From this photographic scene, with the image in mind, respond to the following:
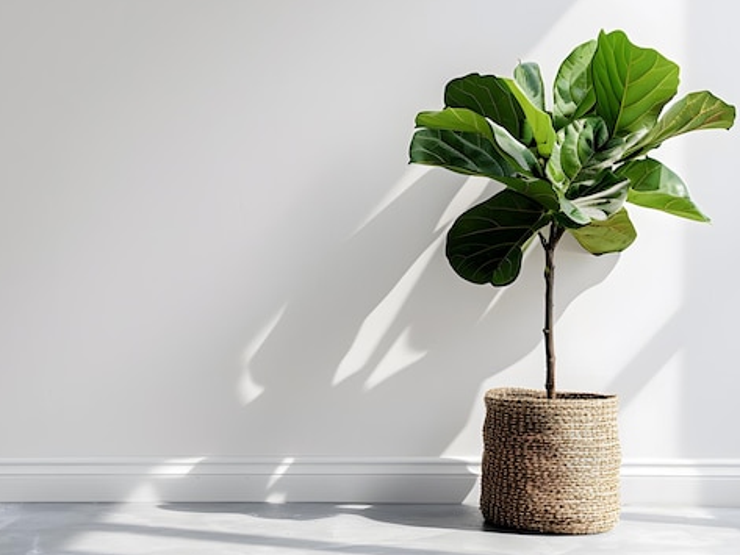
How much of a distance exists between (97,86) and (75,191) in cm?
28

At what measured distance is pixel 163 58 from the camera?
8.89 feet

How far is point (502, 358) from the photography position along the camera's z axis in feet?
8.92

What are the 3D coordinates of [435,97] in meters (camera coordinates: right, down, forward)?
(0.17, -0.47, 2.72)

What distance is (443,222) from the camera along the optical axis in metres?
2.72

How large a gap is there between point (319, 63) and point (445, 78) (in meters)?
0.33

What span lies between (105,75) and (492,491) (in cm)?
144

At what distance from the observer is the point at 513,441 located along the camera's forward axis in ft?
7.79

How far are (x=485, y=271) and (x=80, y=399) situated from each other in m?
1.09

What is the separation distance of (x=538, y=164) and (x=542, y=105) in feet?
0.69

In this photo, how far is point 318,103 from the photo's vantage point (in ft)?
8.92

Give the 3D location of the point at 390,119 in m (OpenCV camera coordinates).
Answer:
(0.05, -0.41, 2.72)

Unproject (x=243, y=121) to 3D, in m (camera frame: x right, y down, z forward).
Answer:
(-0.33, -0.41, 2.71)

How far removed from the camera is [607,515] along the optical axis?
2.38 m

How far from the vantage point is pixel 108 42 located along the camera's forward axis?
270 centimetres

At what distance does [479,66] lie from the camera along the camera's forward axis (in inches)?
107

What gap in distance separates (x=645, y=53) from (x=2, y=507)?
1.88 metres

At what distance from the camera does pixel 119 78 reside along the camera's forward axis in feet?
8.88
